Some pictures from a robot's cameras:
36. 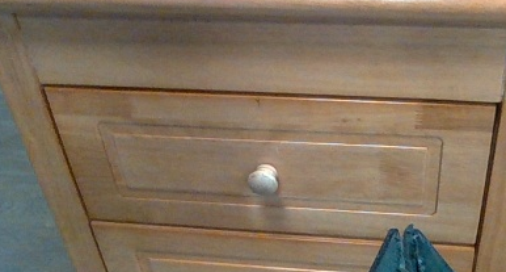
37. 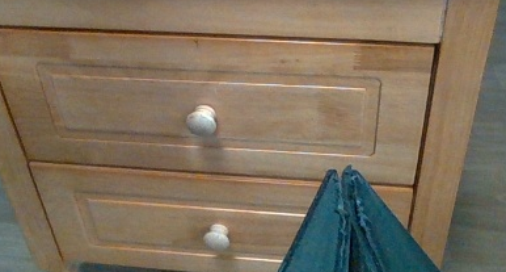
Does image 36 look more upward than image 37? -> yes
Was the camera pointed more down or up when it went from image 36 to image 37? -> down
